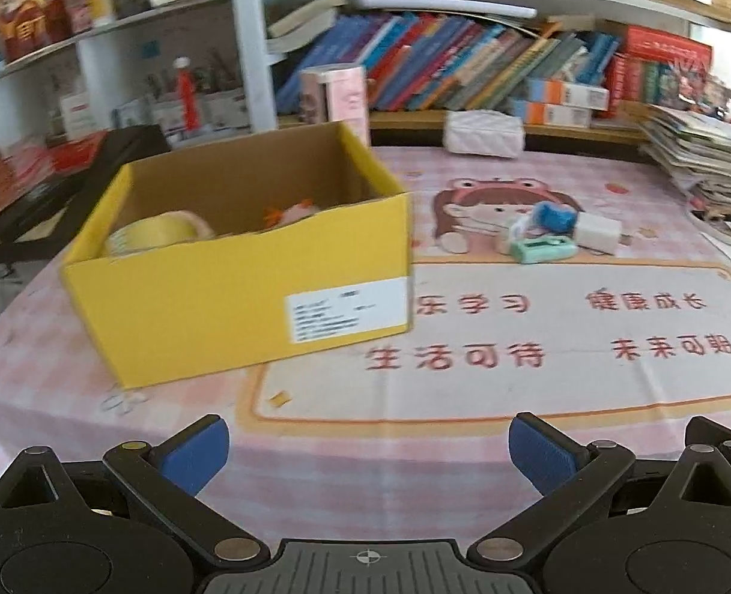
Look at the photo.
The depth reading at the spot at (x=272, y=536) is 33.7 cm.
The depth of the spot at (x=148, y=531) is 5.9 cm.
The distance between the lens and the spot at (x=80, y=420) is 29.0 cm.
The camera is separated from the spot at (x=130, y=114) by 87.0 cm.
